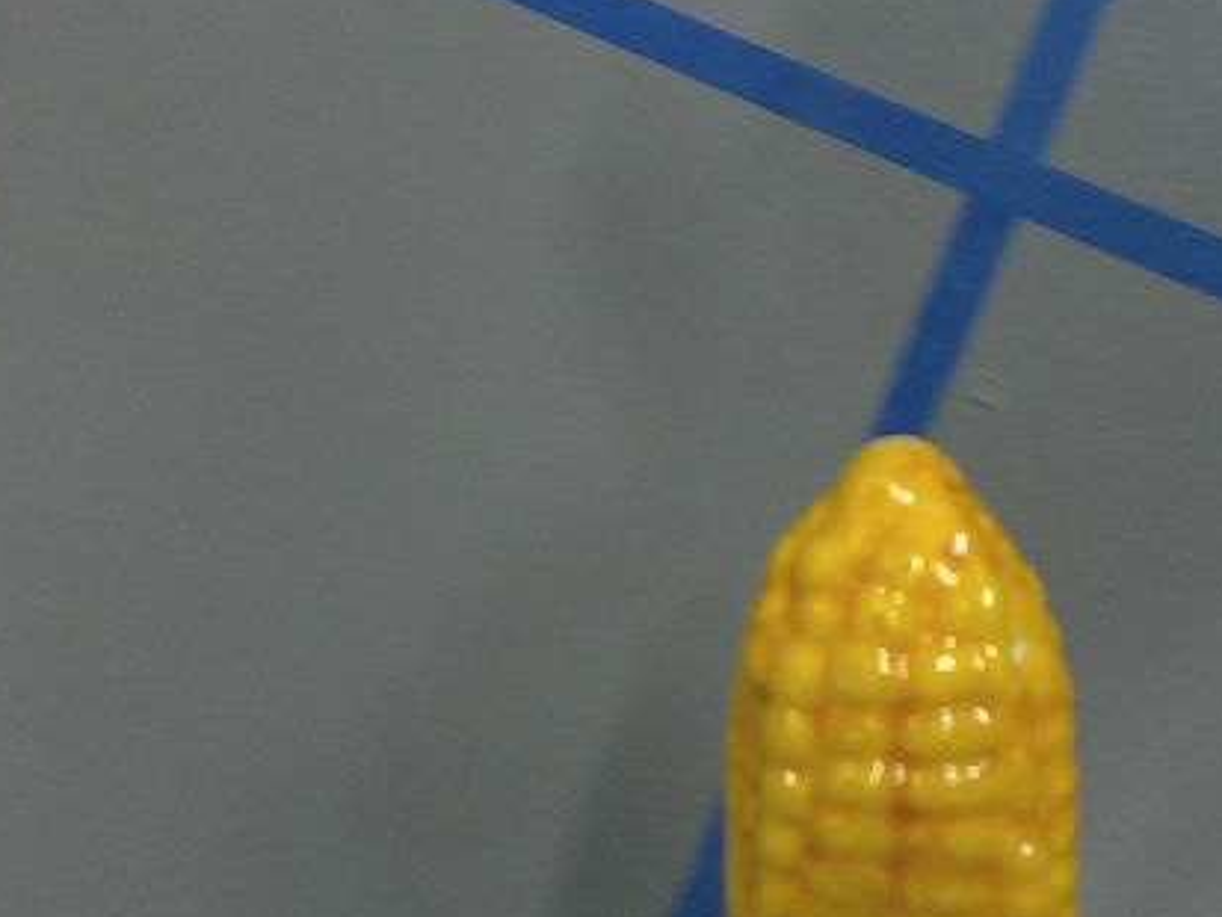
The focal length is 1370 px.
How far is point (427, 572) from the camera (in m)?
0.272
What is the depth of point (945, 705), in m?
0.127
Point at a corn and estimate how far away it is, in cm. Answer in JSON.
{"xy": [900, 740], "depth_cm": 12.6}
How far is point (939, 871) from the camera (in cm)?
12.4
